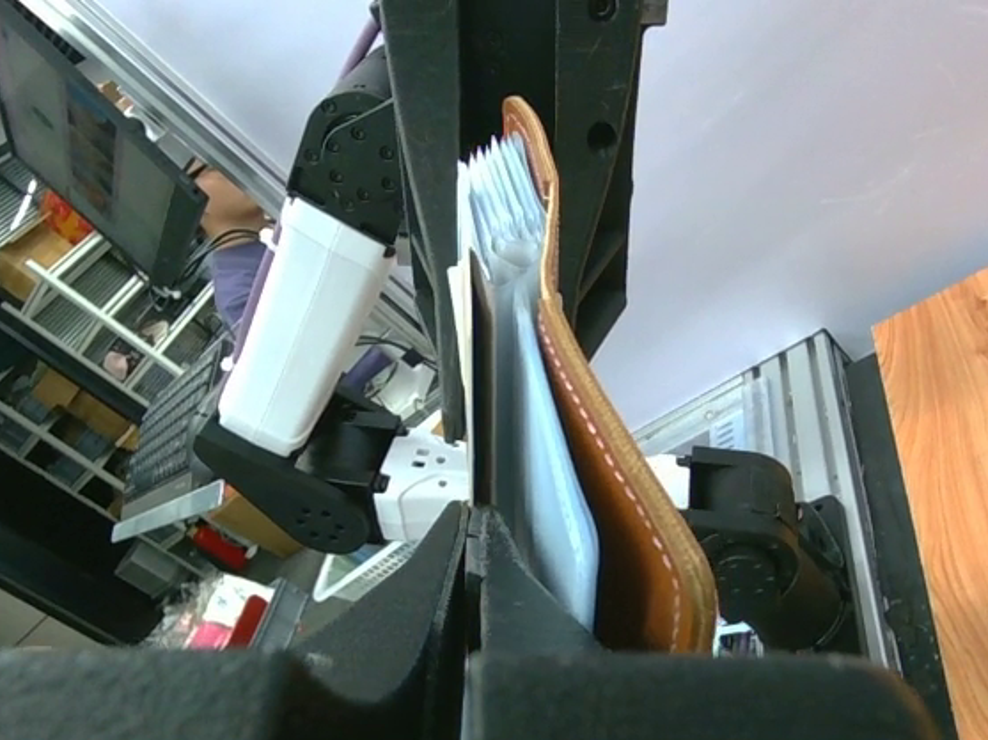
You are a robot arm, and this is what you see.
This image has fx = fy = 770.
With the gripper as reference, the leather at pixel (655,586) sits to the right.
